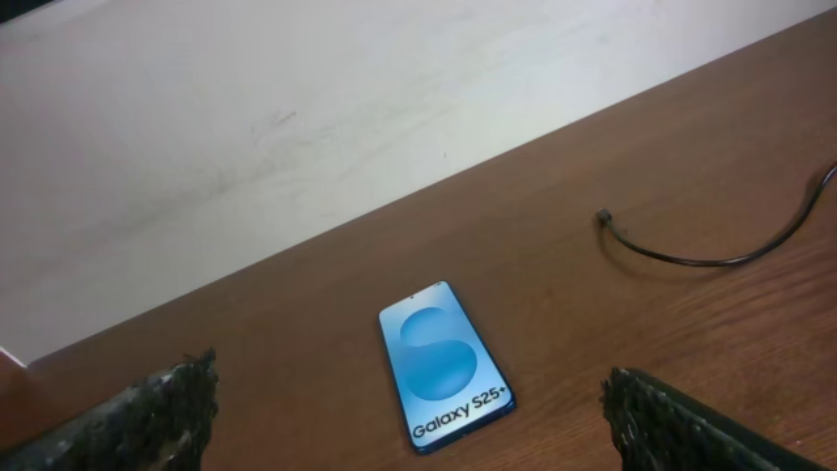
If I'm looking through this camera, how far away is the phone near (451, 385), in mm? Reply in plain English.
The photo places the phone near (451, 385) at a depth of 302 millimeters.

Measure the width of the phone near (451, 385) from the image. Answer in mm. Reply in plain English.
The phone near (451, 385) is approximately 73 millimeters in width.

